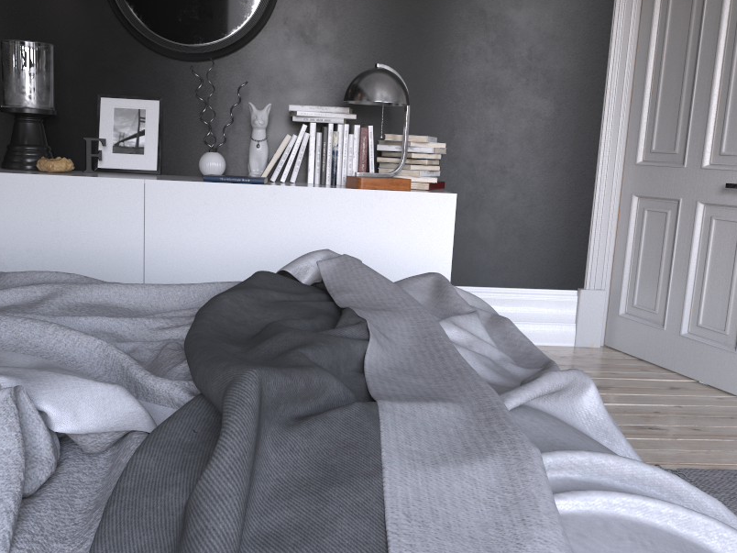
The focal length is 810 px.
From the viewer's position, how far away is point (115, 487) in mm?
897

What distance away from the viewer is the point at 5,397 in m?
0.93

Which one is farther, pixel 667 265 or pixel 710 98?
pixel 667 265

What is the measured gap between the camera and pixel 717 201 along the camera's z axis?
13.2ft

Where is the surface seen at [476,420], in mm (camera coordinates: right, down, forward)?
(154, 206, 1162)

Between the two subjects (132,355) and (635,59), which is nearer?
(132,355)

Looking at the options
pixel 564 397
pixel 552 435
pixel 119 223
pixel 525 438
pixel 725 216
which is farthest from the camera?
pixel 725 216

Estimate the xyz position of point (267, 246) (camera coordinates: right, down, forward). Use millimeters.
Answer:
(-482, -144, 3858)

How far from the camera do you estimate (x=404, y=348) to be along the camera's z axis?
64.4 inches

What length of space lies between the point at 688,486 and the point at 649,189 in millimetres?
3571

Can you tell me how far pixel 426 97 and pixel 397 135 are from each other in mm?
491

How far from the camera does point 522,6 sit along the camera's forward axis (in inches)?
176

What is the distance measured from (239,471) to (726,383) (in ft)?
12.0

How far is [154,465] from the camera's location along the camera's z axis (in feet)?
3.05

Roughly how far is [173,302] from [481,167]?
2.90m

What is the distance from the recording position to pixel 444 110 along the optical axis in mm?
4503

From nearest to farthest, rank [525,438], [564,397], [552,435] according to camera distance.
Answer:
[525,438], [552,435], [564,397]

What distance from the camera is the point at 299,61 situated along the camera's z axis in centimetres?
438

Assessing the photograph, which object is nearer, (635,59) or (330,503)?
(330,503)

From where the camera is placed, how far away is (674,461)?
9.89ft

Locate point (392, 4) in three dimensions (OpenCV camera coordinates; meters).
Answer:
(0.13, -1.45, 4.38)

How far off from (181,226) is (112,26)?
1.24 m

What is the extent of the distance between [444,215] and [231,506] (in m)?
3.22
